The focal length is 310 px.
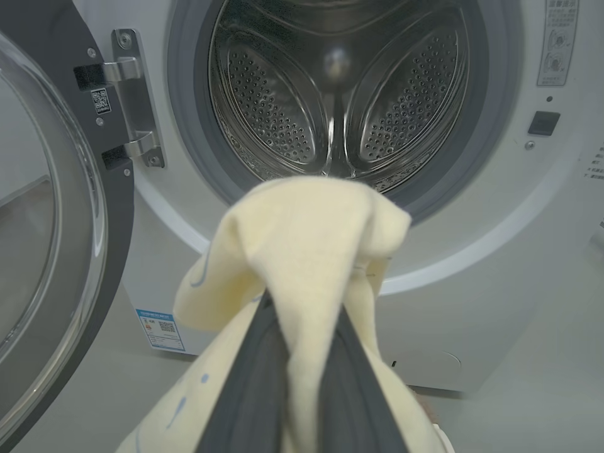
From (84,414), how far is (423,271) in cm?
55.0

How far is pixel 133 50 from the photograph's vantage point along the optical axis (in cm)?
26.9

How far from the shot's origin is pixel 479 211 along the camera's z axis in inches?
12.80

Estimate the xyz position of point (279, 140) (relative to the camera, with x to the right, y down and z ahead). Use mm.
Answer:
(-25, -95, 343)

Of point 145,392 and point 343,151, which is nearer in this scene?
point 343,151

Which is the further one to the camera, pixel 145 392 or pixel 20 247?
pixel 145 392

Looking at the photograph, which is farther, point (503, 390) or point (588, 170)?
point (503, 390)

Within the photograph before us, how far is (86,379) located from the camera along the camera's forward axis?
0.523 m

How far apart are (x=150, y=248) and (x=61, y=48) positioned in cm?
24.2

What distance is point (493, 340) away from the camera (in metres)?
0.416

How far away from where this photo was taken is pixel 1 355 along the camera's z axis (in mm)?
210

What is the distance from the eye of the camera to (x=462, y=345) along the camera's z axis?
0.429m

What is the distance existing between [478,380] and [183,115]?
1.781 feet

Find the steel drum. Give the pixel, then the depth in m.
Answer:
(276, 107), 0.322 m

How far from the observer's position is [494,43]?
23.5cm

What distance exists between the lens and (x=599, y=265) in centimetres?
81.8

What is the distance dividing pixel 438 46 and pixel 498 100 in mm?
68

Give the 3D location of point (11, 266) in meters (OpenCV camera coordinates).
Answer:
(-0.211, 0.029, 0.219)
